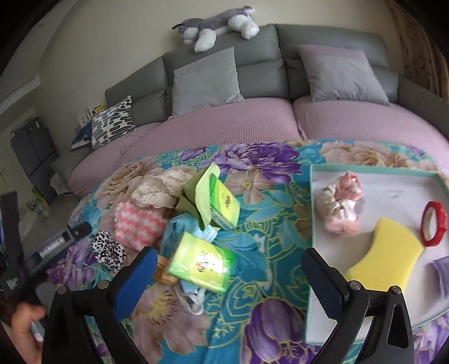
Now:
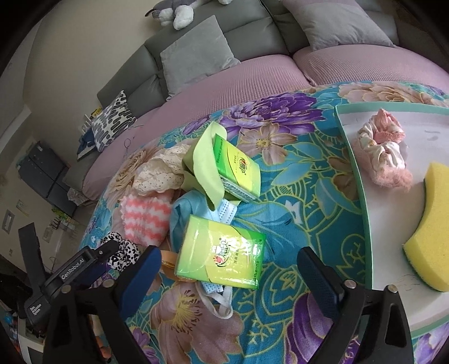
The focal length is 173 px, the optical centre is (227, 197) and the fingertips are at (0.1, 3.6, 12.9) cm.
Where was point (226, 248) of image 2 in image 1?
[207, 259]
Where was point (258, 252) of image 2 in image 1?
[228, 267]
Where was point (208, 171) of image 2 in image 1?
[203, 202]
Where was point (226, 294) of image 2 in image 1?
[199, 296]
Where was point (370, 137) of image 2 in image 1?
[331, 194]
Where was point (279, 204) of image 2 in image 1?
[249, 235]
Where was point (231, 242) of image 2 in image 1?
[210, 256]
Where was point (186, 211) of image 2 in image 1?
[180, 227]
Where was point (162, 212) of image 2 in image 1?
[155, 224]
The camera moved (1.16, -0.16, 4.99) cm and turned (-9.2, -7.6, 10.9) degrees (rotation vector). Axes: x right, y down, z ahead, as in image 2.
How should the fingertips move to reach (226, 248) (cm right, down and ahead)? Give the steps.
Match in image 1: (207, 259)
Lens distortion: too large to triangulate
Depth by eye ≈ 11.7 cm
Right of the camera ≈ -0.1 cm
Down from the camera ≈ 3.6 cm
From the fingertips = (right, down, depth) - fingertips = (-0.1, 3.6, 11.7) - (0.1, 3.6, 12.9) = (-0.2, 0.0, -1.2) cm
Between the fingers? yes
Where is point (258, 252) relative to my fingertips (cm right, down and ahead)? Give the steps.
Match in image 1: (228, 267)
Lens distortion: too large to triangulate
Depth by eye ≈ 12.6 cm
Right of the camera ≈ 2.4 cm
Down from the camera ≈ 4.2 cm
From the fingertips = (right, down, depth) - fingertips = (2.4, 4.2, 12.6) - (0.1, 3.6, 12.9) = (2.3, 0.6, -0.3) cm
Between the fingers? maybe
